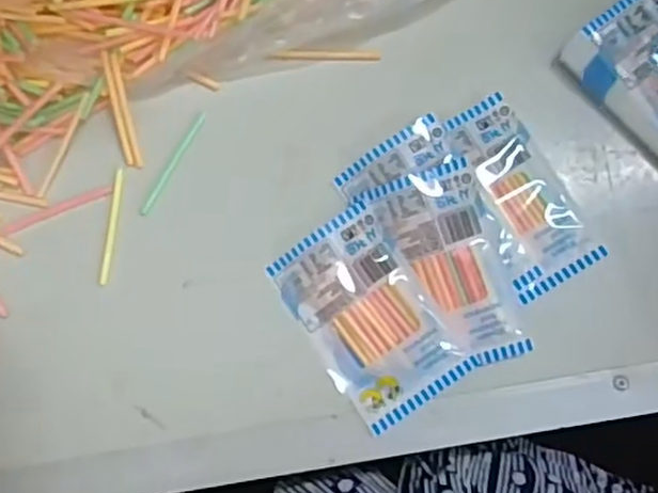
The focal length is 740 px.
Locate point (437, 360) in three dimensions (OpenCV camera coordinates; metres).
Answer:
(0.055, 0.058, 0.376)

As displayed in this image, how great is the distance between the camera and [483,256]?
14.75 inches

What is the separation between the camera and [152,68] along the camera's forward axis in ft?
1.304

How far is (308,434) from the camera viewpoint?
38.4cm

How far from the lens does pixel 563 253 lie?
0.382 meters

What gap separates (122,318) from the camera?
0.396 meters

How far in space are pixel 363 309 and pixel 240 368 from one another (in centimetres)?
7.2

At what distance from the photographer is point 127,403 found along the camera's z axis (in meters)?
0.391

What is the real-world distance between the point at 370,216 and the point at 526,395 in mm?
124

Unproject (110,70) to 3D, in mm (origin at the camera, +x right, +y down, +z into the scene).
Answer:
(-116, -94, 396)

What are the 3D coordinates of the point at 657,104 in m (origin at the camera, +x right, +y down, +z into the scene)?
(0.176, -0.076, 0.387)

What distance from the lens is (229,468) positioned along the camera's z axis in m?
0.384

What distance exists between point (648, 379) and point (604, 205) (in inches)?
3.67

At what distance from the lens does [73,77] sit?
1.333ft

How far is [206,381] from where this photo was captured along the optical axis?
1.285 feet

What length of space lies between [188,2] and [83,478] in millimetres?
252

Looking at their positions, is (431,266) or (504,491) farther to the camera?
(504,491)

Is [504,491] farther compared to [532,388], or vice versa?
[504,491]

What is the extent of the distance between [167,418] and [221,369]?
0.122 ft

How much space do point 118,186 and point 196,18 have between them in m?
0.099
